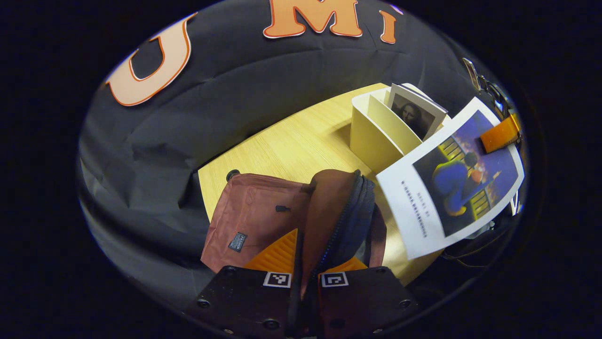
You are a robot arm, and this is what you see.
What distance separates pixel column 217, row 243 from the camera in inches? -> 10.7
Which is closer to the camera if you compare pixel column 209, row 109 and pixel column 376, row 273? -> pixel column 376, row 273
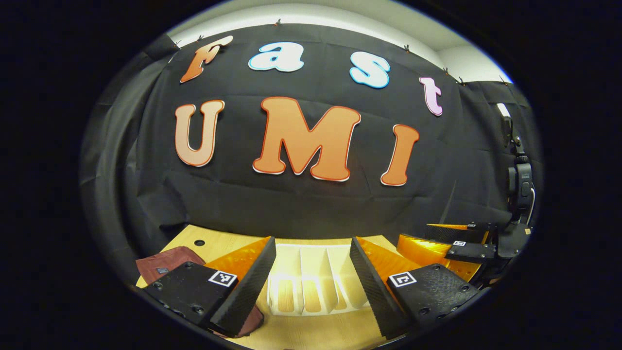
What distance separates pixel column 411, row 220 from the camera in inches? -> 32.6
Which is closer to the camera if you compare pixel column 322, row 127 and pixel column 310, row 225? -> pixel column 322, row 127
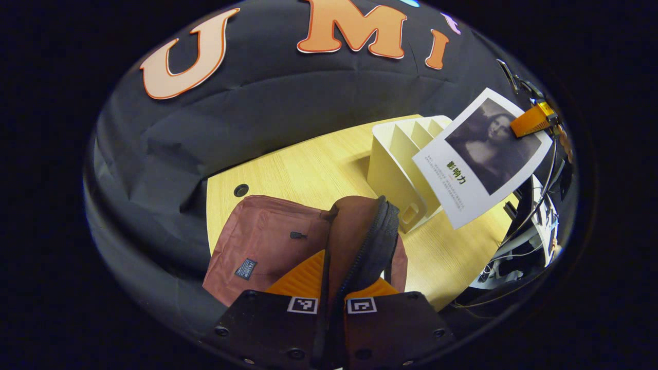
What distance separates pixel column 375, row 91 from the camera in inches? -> 19.4
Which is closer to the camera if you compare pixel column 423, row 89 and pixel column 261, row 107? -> pixel column 261, row 107
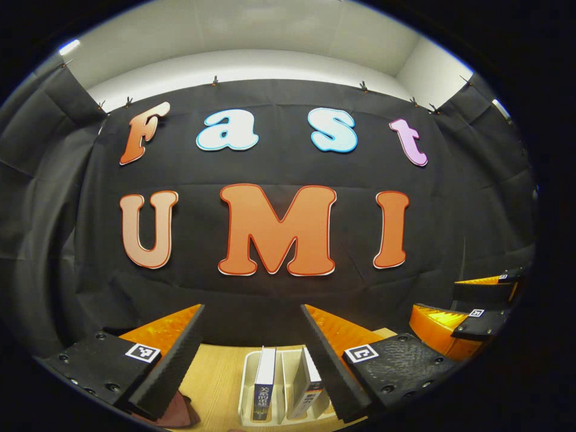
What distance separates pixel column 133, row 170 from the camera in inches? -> 21.7
